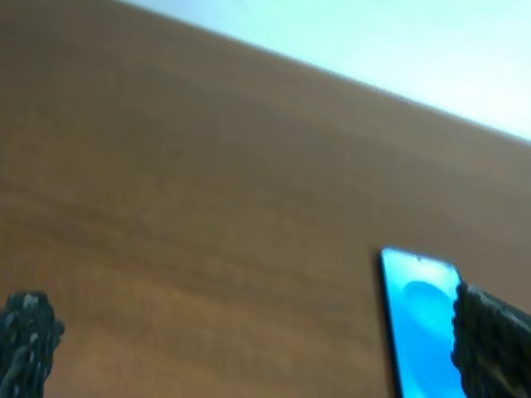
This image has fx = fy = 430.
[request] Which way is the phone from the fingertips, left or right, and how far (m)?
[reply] 0.136 meters right
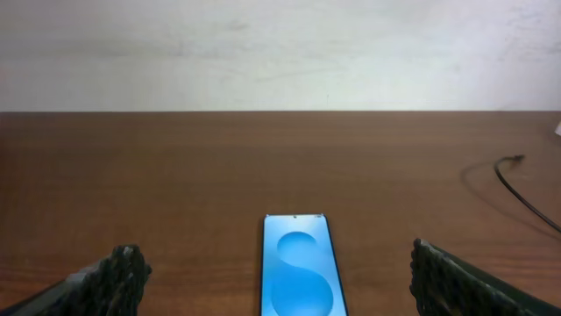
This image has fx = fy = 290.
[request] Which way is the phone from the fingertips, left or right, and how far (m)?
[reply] 0.019 meters right
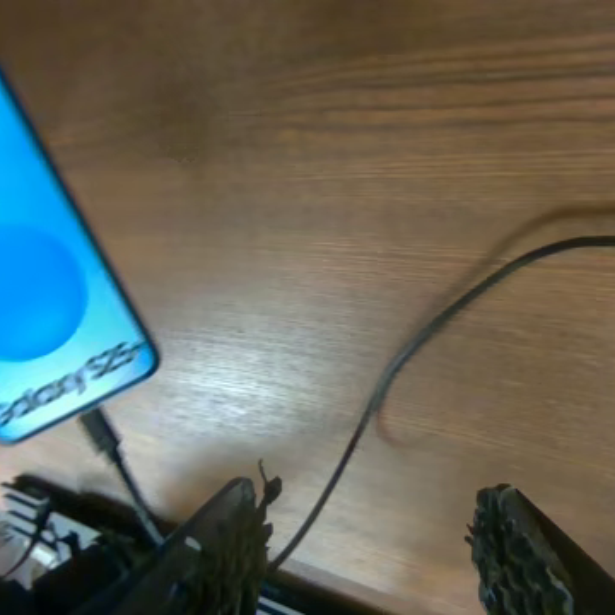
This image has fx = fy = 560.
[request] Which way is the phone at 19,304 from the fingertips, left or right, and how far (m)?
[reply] 0.141 meters left
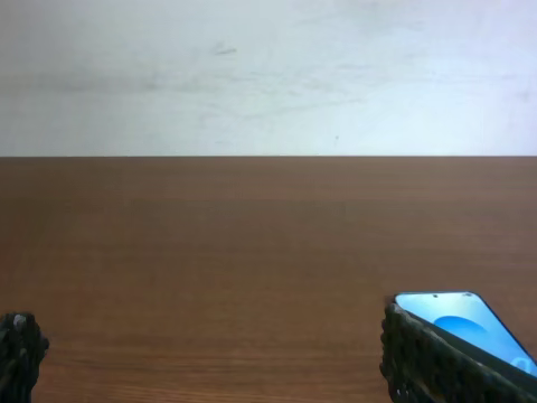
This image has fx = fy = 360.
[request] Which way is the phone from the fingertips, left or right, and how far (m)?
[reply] 0.204 meters right
